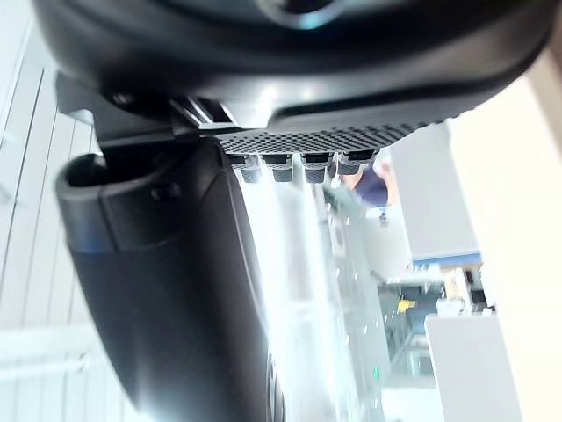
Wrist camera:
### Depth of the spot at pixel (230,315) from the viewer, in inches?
About 2.5 inches from the camera.

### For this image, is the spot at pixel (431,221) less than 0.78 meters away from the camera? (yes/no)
No

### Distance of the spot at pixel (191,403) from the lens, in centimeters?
Close to 6.2 centimeters.

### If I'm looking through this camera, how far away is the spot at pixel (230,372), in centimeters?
It's 6.4 centimeters away.

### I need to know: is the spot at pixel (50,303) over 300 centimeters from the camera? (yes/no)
No

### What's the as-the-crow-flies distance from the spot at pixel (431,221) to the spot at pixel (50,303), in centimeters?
Close to 180.3 centimeters.

